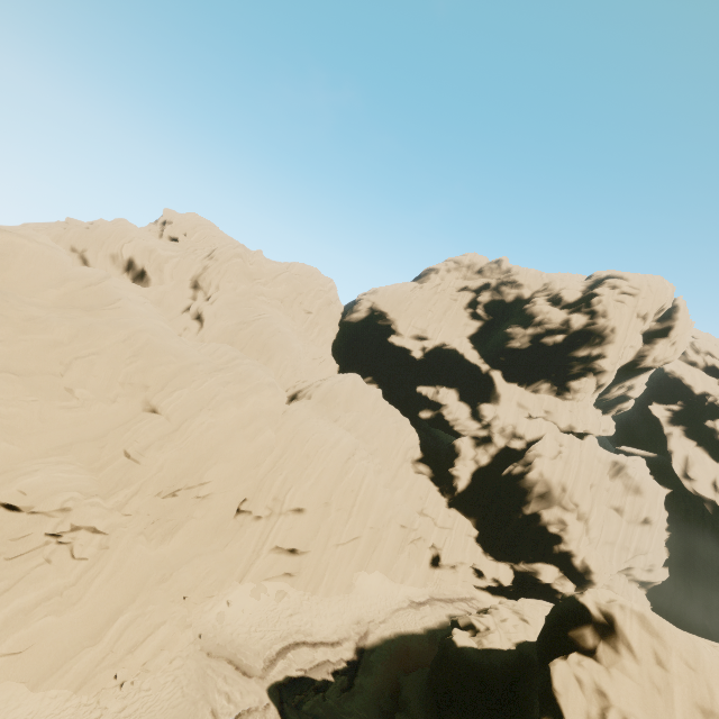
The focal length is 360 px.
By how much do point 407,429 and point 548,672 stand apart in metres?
28.7

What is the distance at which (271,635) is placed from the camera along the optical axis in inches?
789

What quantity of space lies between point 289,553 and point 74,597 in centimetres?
1191

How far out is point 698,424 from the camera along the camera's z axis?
4656cm

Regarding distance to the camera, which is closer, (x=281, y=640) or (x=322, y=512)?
(x=281, y=640)

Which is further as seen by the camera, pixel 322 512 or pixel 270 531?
pixel 322 512

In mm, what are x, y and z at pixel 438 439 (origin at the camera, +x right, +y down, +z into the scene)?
(9804, 9943, 44500)

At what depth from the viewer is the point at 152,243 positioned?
3862cm

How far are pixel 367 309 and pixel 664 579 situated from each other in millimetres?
43750

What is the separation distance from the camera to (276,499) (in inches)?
952

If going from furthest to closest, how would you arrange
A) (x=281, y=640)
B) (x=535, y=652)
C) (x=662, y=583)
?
(x=662, y=583)
(x=281, y=640)
(x=535, y=652)

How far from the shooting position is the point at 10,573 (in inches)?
567

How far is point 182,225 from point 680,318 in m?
63.2

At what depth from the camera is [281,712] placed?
16.0 m

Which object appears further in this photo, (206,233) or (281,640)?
(206,233)

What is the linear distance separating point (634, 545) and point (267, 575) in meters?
35.5

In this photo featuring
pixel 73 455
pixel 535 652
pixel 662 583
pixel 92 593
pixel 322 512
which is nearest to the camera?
pixel 535 652

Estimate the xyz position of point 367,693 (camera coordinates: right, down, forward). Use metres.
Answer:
(0.44, 17.36, 18.67)

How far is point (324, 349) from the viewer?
49.0m

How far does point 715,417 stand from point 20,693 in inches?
2622

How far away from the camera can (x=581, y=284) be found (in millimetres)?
44719

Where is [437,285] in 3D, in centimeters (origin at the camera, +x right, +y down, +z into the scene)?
(1222, -1152, 5628)

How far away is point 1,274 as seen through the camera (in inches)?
768
